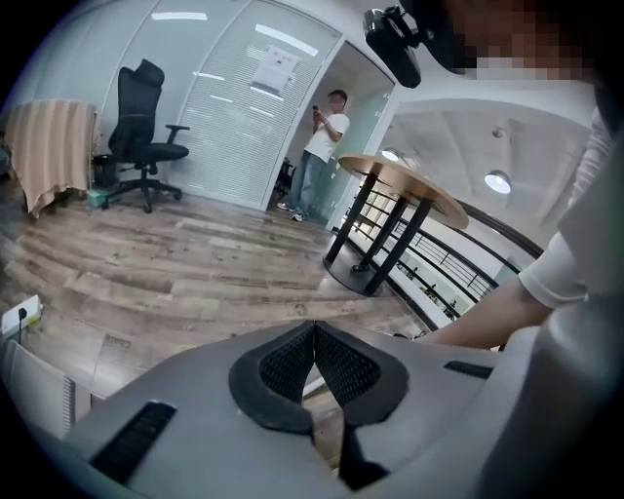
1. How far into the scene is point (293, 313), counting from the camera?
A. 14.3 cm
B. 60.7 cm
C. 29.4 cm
B
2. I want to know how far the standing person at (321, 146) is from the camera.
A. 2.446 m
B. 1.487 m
B
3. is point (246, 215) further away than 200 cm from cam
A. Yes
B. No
B
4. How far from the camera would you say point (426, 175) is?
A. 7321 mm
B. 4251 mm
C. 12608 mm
B
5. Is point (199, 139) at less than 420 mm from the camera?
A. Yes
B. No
B
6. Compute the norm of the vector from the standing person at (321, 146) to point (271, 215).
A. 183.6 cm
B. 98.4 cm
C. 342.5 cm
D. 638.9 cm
B
